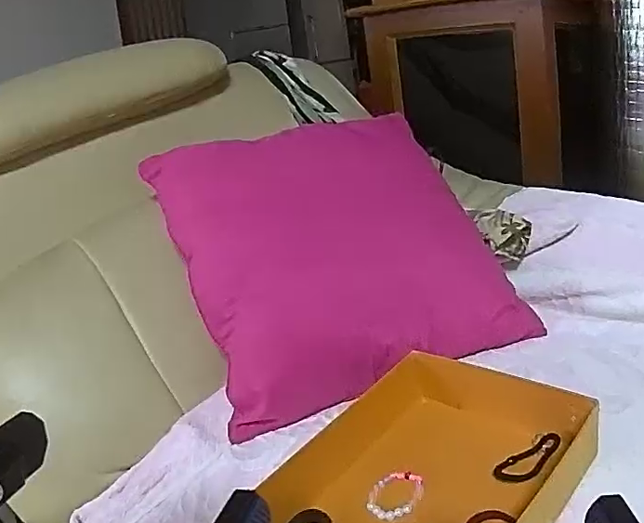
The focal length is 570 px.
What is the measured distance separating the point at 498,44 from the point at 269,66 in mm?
432

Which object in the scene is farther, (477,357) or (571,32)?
(571,32)

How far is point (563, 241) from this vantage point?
29.85 inches

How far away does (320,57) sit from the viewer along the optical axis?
191.84 inches

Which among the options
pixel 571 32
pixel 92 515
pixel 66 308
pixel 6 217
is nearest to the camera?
pixel 92 515

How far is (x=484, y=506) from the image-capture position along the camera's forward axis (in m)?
0.41

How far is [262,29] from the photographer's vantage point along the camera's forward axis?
4.24m

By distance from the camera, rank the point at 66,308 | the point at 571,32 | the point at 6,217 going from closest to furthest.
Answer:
1. the point at 66,308
2. the point at 6,217
3. the point at 571,32

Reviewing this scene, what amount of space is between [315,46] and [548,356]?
15.399 feet

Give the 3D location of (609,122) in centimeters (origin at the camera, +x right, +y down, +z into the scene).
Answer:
(59.7, -31.9, 109.3)

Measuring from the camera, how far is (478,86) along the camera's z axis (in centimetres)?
106.2

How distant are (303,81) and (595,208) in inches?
23.17

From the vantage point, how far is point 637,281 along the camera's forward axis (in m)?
0.68

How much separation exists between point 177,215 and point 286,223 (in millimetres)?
134

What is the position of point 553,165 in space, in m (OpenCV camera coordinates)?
(0.430, -0.192, 1.016)

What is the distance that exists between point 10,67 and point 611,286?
404.3cm

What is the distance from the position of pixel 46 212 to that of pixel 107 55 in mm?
270

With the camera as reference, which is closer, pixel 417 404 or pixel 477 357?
pixel 417 404

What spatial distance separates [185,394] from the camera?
63.5cm

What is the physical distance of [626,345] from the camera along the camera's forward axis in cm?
60.1

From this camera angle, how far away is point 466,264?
67.1cm

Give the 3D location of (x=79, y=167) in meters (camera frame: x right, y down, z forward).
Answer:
(-0.342, -0.139, 0.749)
